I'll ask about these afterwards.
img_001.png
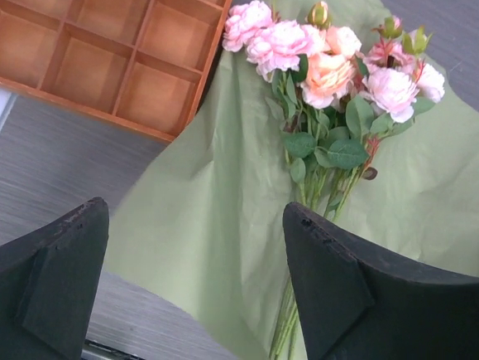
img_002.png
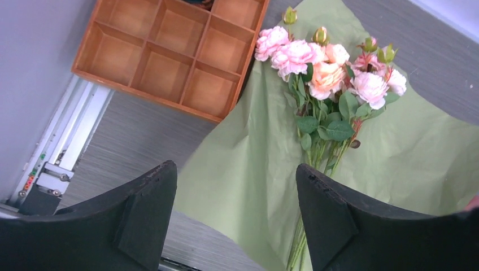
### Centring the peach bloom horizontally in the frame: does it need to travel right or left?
left

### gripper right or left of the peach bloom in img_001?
left

